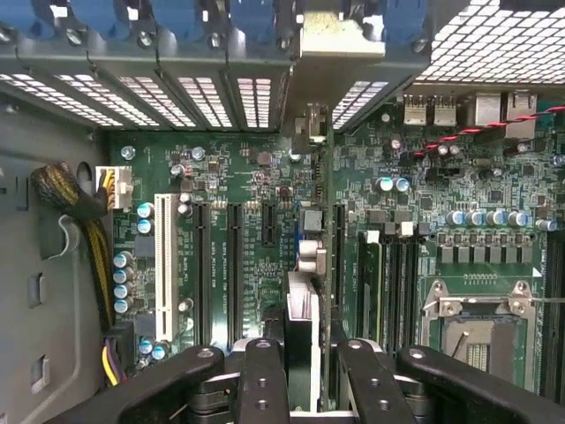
1. Taking depth into account, what's the distance between the green motherboard located at (256, 177) and the point at (26, 333), in millimetres?
Roughly 135 mm
2. Is it the gpu located at (303, 310) or the CPU socket located at (473, 326) that's closer to the camera?
The gpu
3. The point at (26, 333) vs the point at (494, 275): is the first one nearer the camera?
Yes
4. When you look at this photo, can you tell me which of the two, the point at (495, 84) or the point at (460, 346), is positioned farther away from the camera that took it?
The point at (460, 346)
